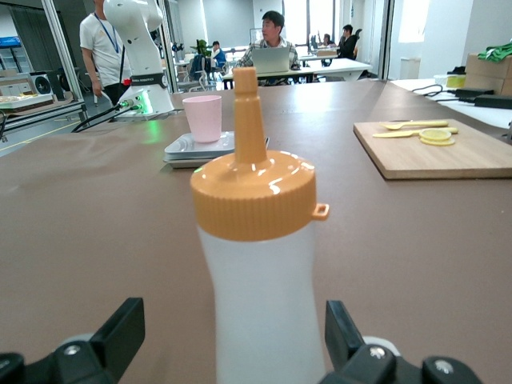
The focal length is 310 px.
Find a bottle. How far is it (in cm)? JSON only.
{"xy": [258, 211], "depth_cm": 11.0}
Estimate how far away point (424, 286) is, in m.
0.28
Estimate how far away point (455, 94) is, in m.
1.12
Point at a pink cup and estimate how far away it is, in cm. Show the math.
Position in the image: (203, 110)
Opposite edges: (187, 118), (221, 118)
Size in pixels = 221 - 187 = 34 px
Actual size ≈ 6.5 cm
Distance from the camera = focal length × actual size / size in pixels = 310 × 6.5 / 34 = 59.3 cm
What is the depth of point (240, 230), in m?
0.11
